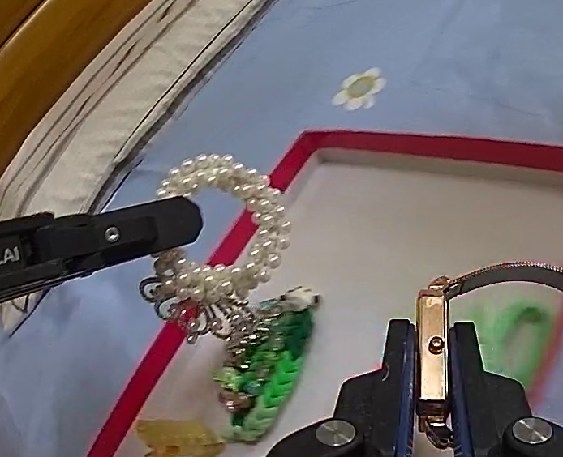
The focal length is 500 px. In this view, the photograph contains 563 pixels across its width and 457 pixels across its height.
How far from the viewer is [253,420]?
0.788 feet

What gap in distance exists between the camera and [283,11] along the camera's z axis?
596mm

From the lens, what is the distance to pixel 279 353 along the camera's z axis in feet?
0.845

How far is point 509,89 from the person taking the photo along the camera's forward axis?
0.949ft

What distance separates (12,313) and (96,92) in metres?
0.328

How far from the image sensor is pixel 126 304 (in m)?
0.400

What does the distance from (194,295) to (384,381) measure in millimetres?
125

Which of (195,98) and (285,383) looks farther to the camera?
(195,98)

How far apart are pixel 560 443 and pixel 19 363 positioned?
20.70 inches

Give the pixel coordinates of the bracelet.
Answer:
[245, 217]

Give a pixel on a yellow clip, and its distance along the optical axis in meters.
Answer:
(174, 436), 0.240 meters

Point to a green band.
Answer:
(513, 326)

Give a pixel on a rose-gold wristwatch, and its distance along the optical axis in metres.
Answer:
(434, 346), 0.111 metres

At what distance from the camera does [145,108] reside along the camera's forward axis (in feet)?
1.926

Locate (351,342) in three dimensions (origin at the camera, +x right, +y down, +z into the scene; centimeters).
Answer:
(3.4, 5.8, 25.0)

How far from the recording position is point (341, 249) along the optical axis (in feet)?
0.970

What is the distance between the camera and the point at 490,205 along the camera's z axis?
0.811 feet

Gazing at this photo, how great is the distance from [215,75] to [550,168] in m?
0.452

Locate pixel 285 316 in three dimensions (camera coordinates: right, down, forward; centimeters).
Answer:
(0.1, 4.8, 27.1)

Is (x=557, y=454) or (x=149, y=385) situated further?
(x=149, y=385)

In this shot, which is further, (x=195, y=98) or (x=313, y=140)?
(x=195, y=98)
